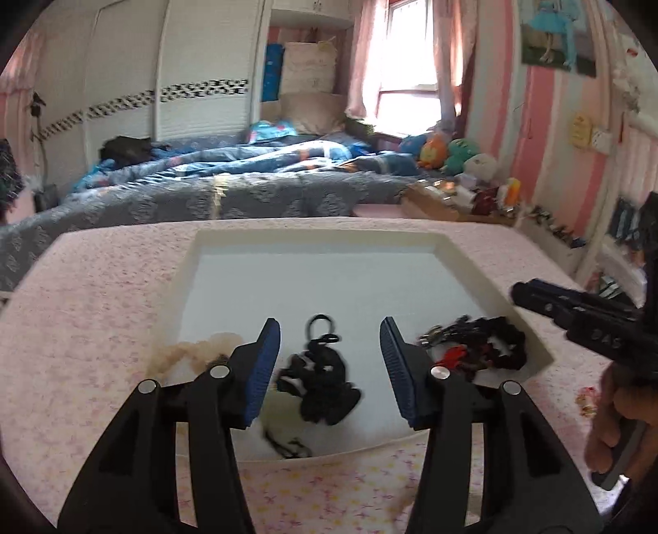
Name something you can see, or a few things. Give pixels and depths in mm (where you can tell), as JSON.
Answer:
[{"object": "white tray", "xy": [452, 250], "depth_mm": 325}, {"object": "red tassel", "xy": [452, 357], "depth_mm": 172}, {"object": "cream bead bracelet", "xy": [185, 353]}]

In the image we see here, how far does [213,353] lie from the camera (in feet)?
0.507

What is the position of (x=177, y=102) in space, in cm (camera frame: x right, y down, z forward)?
(-147.0, -155.6, 179.2)

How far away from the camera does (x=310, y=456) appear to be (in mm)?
121

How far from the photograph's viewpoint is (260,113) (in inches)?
85.84

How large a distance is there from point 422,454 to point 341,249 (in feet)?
0.816

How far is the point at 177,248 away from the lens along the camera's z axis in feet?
0.946

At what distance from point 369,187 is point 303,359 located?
0.673 m

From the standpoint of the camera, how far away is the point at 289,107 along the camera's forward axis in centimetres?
218.0

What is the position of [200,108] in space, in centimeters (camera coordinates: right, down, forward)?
(-123.9, -150.2, 191.8)

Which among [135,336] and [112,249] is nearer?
[135,336]

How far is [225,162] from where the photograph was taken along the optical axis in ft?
4.006

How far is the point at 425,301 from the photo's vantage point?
0.262 metres

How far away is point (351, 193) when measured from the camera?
0.722 metres

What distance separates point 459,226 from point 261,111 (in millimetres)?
2459

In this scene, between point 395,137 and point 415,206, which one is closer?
point 415,206

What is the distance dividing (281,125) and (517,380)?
239.6 centimetres

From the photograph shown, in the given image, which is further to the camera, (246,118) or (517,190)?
(246,118)
